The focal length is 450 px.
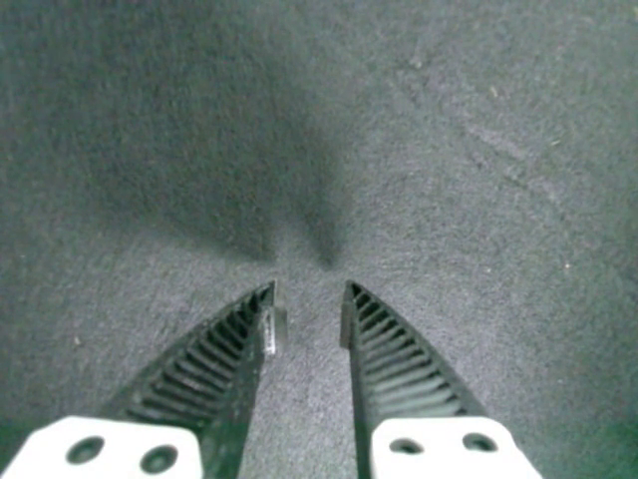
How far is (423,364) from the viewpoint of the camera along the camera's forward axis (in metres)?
0.095

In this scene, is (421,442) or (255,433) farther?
(255,433)

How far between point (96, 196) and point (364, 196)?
2.95 inches

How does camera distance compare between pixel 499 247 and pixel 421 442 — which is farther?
pixel 499 247

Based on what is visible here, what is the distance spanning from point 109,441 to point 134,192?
0.072 metres

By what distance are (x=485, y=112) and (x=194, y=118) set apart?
82 millimetres

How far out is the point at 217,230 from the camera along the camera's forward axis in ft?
0.423

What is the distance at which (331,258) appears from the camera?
0.132 metres

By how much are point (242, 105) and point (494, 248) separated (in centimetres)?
8.5

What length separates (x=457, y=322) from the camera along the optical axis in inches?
5.45

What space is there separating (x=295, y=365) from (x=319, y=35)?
0.311 feet

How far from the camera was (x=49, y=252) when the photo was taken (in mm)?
127

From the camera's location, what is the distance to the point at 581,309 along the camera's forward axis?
0.141 metres

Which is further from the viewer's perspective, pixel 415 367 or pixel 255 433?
pixel 255 433

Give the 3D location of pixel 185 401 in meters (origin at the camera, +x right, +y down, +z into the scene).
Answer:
(-0.023, 0.031, 0.085)

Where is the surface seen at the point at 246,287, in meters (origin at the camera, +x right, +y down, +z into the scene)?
(-0.018, 0.016, 0.132)

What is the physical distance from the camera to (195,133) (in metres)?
0.125

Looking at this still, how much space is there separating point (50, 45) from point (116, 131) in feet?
0.089

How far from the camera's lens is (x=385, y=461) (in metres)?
0.072

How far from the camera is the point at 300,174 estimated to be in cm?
12.8

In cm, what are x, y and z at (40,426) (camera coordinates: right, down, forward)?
(-7.9, 5.6, 13.3)
